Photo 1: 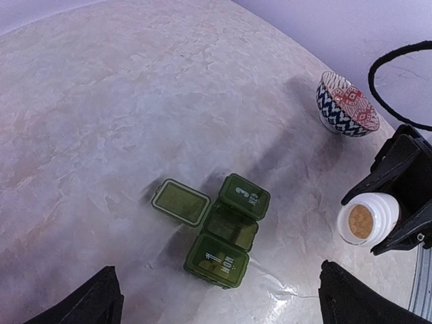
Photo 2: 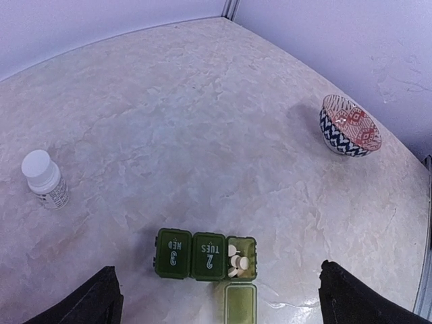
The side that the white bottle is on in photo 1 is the right.
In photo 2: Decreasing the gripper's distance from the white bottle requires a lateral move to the left.
